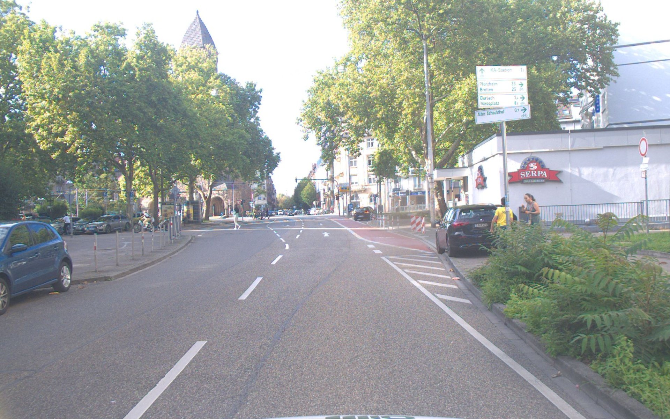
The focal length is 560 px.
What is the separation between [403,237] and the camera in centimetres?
2777

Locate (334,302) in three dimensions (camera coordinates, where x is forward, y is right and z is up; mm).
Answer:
(9127, -101, -1481)

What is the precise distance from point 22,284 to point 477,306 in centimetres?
760

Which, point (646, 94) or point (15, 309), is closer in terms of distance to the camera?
point (15, 309)

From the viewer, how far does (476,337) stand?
6.61 meters

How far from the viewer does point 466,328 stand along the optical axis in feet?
23.2

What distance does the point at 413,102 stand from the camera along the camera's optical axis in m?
33.0

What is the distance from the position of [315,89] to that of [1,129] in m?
38.8

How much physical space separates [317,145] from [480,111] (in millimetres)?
36063

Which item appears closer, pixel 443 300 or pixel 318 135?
pixel 443 300

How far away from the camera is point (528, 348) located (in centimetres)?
620

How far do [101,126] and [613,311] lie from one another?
4373 cm

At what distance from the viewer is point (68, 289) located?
37.7ft

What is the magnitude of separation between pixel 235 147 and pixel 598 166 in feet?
167

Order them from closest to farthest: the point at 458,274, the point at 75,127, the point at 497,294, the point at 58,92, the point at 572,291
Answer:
the point at 572,291 < the point at 497,294 < the point at 458,274 < the point at 58,92 < the point at 75,127

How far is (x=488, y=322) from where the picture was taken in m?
7.41

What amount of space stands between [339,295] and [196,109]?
6167 centimetres

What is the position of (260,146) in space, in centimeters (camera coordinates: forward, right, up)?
(7275, -1027, 736)

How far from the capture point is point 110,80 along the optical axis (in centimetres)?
4657

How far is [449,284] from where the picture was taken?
36.4 feet

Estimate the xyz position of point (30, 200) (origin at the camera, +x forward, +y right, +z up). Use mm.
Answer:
(26140, -14377, 258)

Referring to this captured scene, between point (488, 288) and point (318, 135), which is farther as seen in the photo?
point (318, 135)

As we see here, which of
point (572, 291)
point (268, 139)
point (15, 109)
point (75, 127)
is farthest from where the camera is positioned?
point (268, 139)
